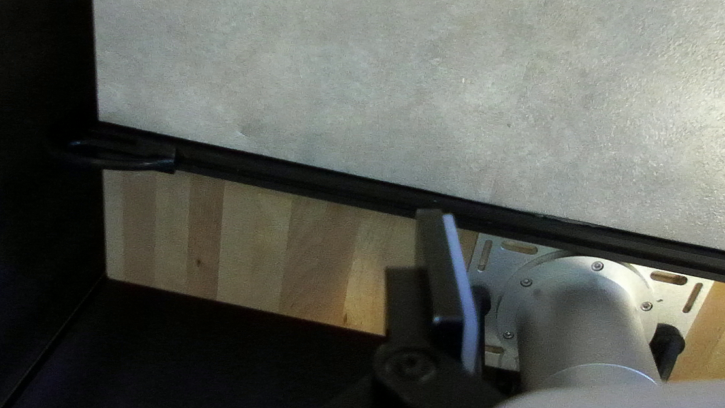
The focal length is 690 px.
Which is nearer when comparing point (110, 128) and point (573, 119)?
point (573, 119)

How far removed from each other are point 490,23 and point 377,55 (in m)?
0.080

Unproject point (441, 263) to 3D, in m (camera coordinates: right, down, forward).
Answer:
(0.014, 0.011, 0.123)

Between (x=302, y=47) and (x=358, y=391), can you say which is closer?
(x=358, y=391)

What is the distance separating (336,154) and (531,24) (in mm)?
167

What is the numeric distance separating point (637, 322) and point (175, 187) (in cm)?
37.0

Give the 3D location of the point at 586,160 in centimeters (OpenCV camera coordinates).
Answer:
(16.2, -3.1, 49.3)

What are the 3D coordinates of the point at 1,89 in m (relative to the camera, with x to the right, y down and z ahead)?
(-0.327, -0.104, 0.623)

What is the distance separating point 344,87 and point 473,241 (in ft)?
0.519

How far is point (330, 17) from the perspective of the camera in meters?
0.467

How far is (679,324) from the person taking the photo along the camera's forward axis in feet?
1.814

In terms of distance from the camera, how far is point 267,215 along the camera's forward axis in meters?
0.561

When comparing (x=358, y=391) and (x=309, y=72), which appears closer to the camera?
(x=358, y=391)

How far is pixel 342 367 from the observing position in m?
0.917

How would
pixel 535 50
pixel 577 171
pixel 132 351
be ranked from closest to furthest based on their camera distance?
pixel 535 50, pixel 577 171, pixel 132 351

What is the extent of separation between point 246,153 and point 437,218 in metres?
0.405

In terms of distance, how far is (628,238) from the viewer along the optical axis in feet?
1.698

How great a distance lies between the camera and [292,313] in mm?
608

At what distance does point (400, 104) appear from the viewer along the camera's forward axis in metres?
0.491

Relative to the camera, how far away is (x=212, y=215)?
568mm

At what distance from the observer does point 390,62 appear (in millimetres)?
477

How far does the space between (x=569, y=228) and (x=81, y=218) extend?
0.630m

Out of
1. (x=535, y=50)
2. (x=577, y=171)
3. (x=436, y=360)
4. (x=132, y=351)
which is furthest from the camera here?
(x=132, y=351)
